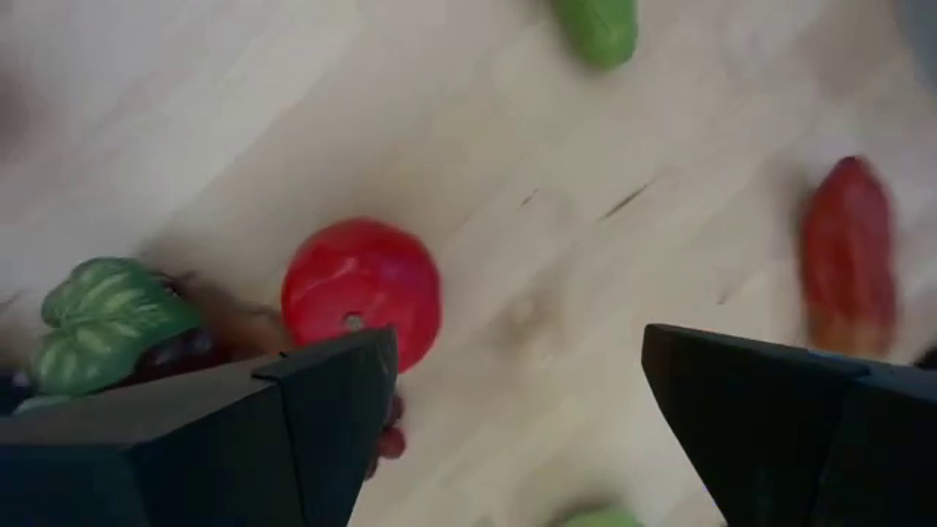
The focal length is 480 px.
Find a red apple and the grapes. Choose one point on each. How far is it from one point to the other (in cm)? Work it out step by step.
Red apple: pixel (360, 293), depth ≈ 18.2 cm
Grapes: pixel (174, 352), depth ≈ 19.1 cm
Offset in the image plane ≈ 8.2 cm
Depth offset = 19.1 − 18.2 = 0.9 cm
Straight-line distance = √(offset in the image plane² + depth offset²) = √(8.2² + 0.9²) = 8.2 cm
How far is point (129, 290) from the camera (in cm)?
18.1
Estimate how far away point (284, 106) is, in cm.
20.9
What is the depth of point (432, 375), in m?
0.257
